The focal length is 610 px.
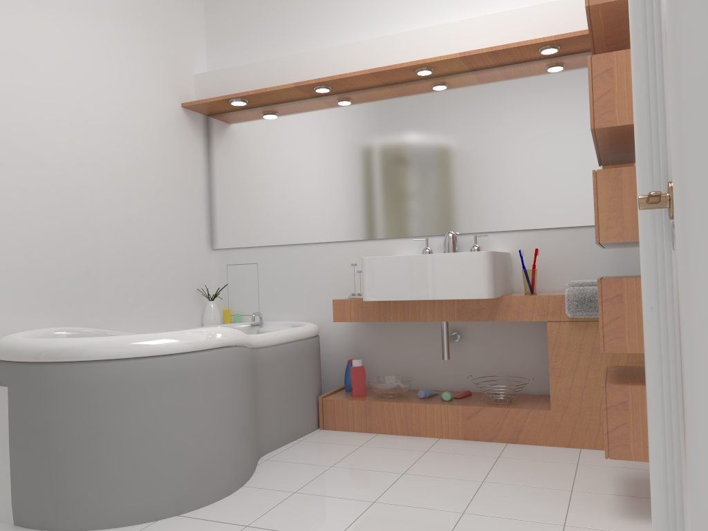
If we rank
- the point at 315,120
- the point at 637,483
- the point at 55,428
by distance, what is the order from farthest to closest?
the point at 315,120, the point at 637,483, the point at 55,428

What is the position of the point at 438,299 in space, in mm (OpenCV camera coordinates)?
(399, 158, 2886)

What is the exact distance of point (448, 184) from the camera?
3416 millimetres

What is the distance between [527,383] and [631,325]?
3.57 feet

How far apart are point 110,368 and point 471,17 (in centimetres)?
259

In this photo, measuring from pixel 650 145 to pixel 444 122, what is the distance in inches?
91.6

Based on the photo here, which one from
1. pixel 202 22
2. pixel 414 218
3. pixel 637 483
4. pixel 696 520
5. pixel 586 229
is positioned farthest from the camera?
pixel 202 22

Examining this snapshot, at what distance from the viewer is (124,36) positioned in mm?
3405

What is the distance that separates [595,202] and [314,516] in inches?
56.8

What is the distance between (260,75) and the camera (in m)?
3.75

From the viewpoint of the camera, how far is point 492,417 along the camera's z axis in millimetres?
2974

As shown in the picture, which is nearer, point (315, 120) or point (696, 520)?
point (696, 520)

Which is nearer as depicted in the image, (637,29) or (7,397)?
(637,29)

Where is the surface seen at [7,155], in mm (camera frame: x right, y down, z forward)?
(-1536, -486, 2721)

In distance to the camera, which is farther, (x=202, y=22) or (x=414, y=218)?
(x=202, y=22)

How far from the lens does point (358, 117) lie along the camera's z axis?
11.9 ft

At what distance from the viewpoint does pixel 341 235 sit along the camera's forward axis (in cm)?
368

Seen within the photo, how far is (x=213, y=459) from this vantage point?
2.32 meters

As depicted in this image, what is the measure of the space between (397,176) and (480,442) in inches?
60.1

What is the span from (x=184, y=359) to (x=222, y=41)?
2.56 meters

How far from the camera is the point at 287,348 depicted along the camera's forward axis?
312 centimetres

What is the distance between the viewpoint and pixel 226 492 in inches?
93.3

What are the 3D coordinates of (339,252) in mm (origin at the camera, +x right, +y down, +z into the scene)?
(-85, -77, 3693)
